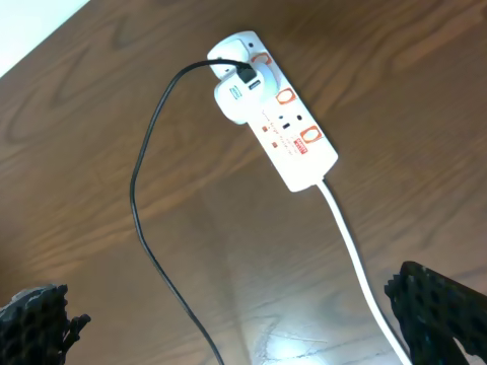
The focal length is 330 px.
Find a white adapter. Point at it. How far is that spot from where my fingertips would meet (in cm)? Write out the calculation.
Where the fingertips would meet: pixel (216, 301), depth ~ 9.5 cm
White adapter: pixel (259, 101), depth ~ 36.0 cm
Ahead = object depth - fingertip depth = 36.0 - 9.5 = 26.5 cm
Right of the fingertips ~ 4.6 cm
Down from the fingertips ~ -12.1 cm
Total distance = sqrt(ahead**2 + right**2 + down**2) = sqrt(26.5**2 + 4.6**2 + (-12.1)**2) = 29.5 cm
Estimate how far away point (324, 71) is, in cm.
39.2
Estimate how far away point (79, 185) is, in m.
0.49
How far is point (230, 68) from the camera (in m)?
0.40
